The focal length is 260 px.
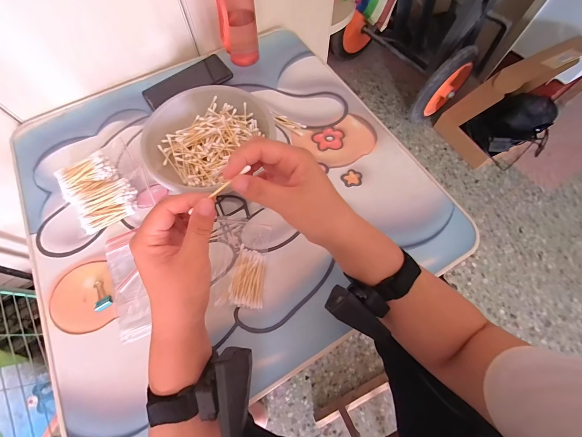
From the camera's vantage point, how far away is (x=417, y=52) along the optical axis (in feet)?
3.708

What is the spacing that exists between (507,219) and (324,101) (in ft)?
2.659

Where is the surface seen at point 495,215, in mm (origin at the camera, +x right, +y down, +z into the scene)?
(704, -11, 878)

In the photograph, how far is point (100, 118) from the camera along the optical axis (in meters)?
0.473

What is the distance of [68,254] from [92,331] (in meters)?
0.123

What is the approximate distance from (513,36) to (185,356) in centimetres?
146.5

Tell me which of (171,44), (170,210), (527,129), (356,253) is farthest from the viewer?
(527,129)

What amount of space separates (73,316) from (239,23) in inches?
21.03

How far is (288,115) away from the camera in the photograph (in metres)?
0.477

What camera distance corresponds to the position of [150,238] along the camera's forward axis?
218mm

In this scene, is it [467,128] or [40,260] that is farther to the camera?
[467,128]

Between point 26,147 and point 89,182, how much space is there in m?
0.175

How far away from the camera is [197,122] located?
1.390 ft

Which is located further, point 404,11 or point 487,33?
point 404,11

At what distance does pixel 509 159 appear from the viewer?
3.026ft

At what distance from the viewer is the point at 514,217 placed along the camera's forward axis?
86.9 centimetres

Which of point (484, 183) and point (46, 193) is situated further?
point (484, 183)

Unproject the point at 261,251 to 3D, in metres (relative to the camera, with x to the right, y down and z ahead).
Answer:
(-0.042, 0.047, 0.363)

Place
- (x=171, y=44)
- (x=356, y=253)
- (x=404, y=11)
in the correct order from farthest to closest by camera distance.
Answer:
(x=404, y=11)
(x=171, y=44)
(x=356, y=253)

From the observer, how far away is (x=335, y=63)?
1.167 metres

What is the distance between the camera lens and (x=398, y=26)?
1119 mm

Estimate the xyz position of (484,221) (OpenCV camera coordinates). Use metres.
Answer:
(0.671, 0.009, 0.885)

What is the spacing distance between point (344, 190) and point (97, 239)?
1.254ft
